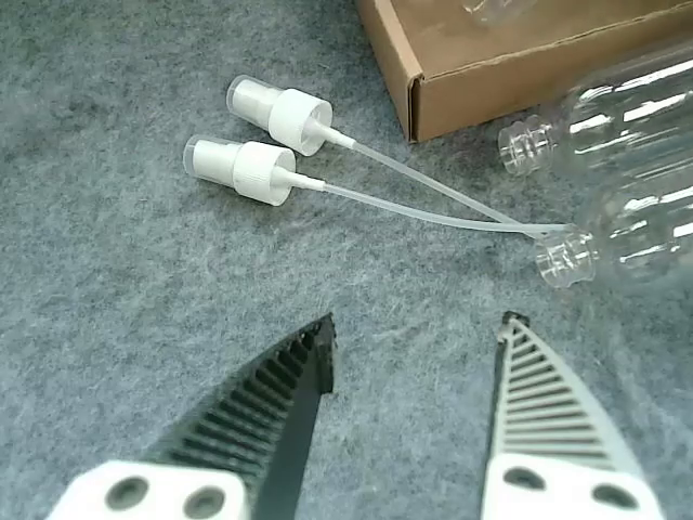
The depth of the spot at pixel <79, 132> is 0.225 metres.
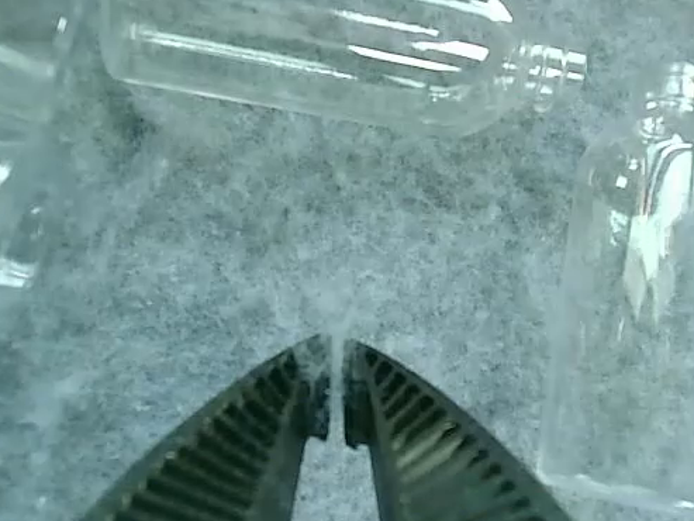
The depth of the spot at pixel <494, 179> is 0.170 metres.
